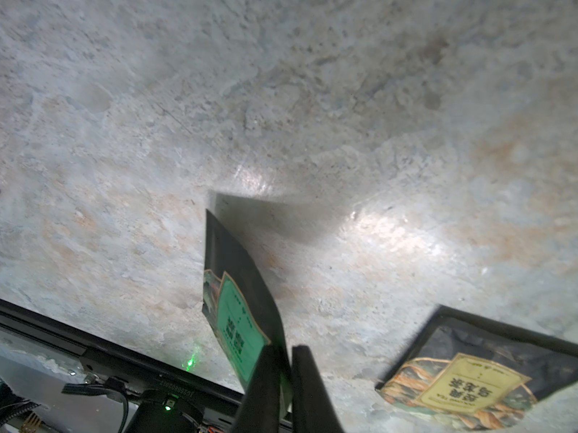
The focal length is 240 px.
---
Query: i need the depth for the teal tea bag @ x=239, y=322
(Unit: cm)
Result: 10.4 cm.
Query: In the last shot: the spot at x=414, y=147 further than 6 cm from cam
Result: Yes.
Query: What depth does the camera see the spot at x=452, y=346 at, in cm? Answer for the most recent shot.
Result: 13.1 cm.
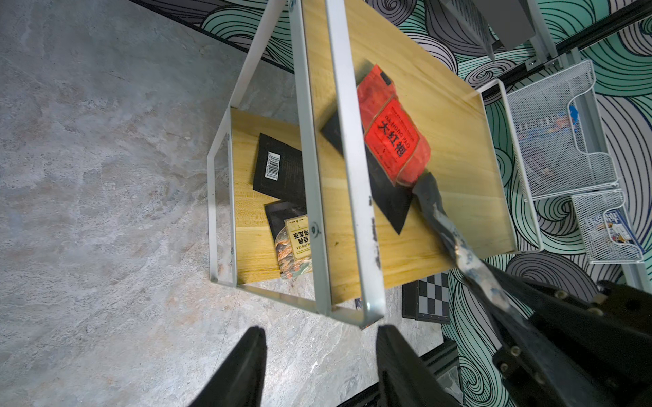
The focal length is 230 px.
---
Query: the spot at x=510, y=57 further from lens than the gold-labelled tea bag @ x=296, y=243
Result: Yes.
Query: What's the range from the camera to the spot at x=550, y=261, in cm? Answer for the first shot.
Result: 9.8 cm.
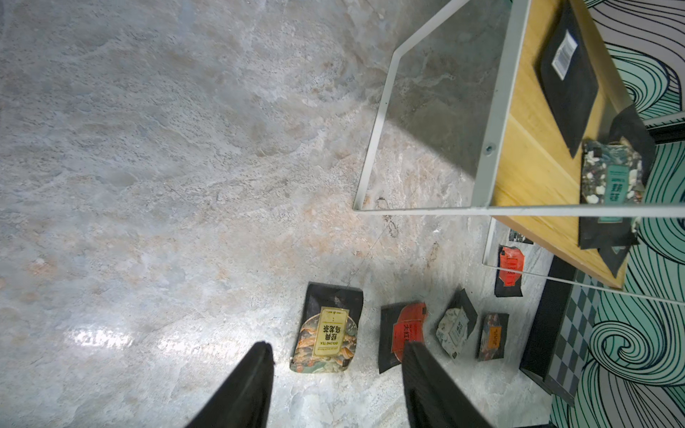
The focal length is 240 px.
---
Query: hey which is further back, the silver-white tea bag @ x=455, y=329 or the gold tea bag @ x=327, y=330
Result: The silver-white tea bag.
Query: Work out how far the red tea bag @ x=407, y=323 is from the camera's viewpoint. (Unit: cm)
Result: 33.0 cm.
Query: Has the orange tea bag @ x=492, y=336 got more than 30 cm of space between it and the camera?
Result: Yes.
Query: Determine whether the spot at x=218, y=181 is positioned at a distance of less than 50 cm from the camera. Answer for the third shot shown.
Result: Yes.
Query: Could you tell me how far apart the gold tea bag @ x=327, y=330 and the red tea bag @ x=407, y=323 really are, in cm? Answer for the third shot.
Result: 12.2 cm.
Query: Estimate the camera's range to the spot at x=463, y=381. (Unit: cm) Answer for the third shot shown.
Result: 40.3 cm.
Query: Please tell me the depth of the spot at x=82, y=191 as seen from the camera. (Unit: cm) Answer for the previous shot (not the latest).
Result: 30.6 cm.
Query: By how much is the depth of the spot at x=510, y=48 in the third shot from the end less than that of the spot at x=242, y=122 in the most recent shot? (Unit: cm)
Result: 15.8 cm.
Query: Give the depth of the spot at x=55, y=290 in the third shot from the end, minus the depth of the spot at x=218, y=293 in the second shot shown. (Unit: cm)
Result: -18.5 cm.
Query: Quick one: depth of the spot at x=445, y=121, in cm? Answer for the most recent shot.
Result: 36.3 cm.
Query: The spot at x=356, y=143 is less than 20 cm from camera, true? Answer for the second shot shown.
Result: Yes.
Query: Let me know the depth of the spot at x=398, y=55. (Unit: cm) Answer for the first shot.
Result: 7.6 cm.
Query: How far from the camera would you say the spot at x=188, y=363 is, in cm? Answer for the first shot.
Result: 20.9 cm.
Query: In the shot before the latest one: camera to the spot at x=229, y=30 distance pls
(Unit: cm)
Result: 46.7 cm.
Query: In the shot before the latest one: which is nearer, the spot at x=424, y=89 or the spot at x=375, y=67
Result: The spot at x=375, y=67.
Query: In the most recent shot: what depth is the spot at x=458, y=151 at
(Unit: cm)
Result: 38.0 cm.
